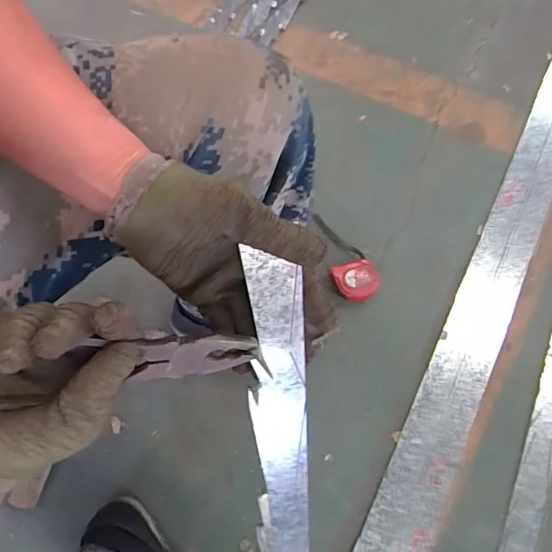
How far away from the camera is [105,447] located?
0.678 metres

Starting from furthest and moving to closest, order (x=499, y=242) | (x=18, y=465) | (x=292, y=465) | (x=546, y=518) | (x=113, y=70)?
(x=499, y=242), (x=546, y=518), (x=292, y=465), (x=113, y=70), (x=18, y=465)

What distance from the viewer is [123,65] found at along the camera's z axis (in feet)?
1.101

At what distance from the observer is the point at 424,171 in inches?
32.92

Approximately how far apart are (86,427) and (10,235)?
0.168 m

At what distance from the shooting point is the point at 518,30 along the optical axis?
96.1 cm

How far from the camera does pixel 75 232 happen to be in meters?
0.357

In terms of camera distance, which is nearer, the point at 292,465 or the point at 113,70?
the point at 113,70

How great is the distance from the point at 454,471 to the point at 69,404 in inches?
22.33

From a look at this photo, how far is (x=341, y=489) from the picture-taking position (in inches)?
25.52

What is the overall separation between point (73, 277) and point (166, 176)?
12.7 centimetres

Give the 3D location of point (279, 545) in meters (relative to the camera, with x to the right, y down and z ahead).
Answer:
(0.003, 0.234, 0.398)

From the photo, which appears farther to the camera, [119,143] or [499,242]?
[499,242]

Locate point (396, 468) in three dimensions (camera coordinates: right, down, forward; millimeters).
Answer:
(173, 276, 656)

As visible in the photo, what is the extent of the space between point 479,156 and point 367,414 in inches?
20.45

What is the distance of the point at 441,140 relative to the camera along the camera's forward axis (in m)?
0.870

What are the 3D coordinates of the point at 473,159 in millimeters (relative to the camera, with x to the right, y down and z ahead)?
(366, -216, 849)

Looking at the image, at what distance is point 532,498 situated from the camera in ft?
2.085

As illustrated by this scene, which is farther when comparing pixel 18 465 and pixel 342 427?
pixel 342 427

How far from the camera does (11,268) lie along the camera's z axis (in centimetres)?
36.0

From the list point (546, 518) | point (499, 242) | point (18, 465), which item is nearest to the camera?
point (18, 465)

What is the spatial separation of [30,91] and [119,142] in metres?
0.058

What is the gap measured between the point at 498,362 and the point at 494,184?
325 millimetres
